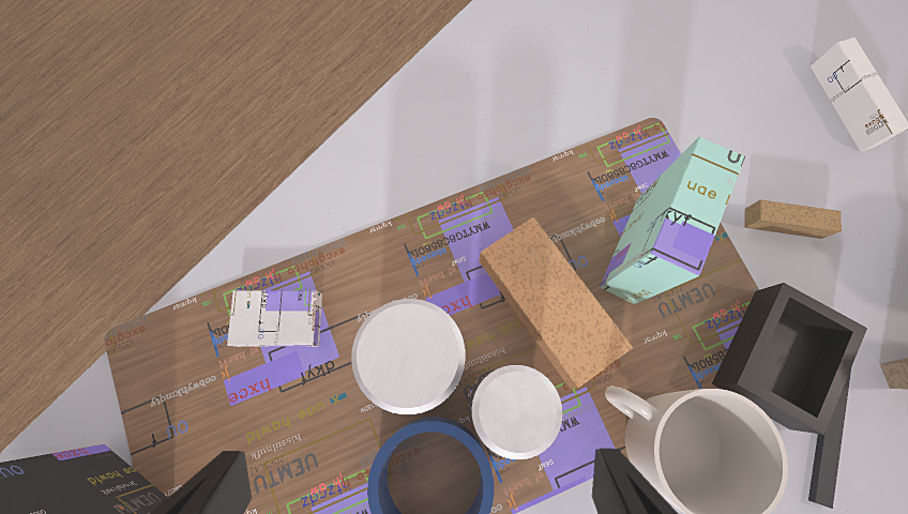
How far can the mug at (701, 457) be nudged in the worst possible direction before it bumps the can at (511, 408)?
52 millimetres.
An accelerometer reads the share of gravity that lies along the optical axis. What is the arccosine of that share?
14°.
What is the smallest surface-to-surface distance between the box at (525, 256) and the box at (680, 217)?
19 millimetres.
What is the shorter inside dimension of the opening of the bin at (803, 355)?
53 millimetres.
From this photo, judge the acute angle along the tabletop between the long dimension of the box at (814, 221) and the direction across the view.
9°.
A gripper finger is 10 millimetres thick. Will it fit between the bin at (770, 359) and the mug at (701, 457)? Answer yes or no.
Yes.
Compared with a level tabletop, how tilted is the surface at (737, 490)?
86°.
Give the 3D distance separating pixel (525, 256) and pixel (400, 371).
153 millimetres.
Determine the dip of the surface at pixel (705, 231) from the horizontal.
0°.
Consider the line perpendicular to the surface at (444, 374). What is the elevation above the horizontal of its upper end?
90°.
